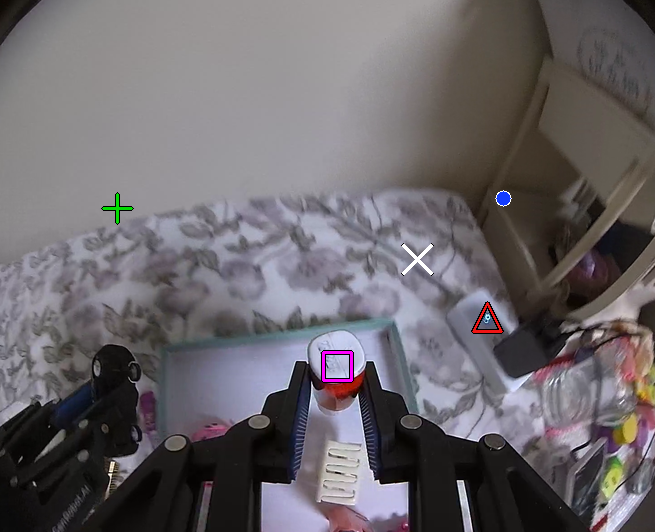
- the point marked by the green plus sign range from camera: 13.6 inches.
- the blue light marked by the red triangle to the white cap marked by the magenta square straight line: 8.9 inches.
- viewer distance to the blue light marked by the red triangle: 10.0 inches.
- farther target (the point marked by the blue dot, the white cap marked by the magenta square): The point marked by the blue dot.
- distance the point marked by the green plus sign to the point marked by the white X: 17.8 inches.
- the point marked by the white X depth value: 12.9 inches.
